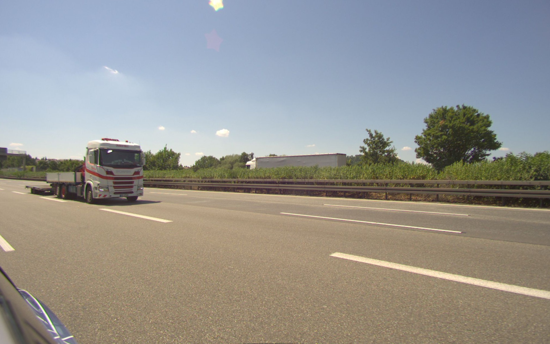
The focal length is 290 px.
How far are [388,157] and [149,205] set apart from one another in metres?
33.7

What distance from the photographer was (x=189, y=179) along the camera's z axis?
3308 cm

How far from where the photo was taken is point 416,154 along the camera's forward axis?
118 ft

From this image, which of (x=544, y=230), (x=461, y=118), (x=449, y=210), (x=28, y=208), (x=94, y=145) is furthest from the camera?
(x=461, y=118)

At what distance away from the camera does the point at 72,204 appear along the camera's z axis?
1623 centimetres

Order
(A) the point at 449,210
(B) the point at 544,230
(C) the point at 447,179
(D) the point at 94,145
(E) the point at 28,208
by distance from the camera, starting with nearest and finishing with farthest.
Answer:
1. (B) the point at 544,230
2. (A) the point at 449,210
3. (E) the point at 28,208
4. (C) the point at 447,179
5. (D) the point at 94,145

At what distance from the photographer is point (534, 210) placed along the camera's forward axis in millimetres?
11788

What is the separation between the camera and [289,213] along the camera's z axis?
11.4 m

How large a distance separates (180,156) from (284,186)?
62.6 m

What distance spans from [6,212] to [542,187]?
23.3 m

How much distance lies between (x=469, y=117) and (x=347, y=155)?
13963 millimetres

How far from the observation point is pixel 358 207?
1379cm

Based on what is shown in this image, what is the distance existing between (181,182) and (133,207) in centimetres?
1669

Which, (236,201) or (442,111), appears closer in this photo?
(236,201)

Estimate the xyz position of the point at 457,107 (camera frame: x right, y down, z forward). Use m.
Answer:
(22.78, -7.51, 34.91)

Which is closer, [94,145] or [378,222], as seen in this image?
[378,222]

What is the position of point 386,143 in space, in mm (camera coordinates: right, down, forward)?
(16335, -3809, 40271)

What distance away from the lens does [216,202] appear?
17.0 metres

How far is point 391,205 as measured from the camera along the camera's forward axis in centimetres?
1463

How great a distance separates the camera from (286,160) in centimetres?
4048

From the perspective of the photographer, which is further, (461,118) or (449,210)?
(461,118)

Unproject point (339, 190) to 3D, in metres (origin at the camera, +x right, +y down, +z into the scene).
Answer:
(4.39, 1.23, 18.31)

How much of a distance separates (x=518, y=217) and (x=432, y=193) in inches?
188
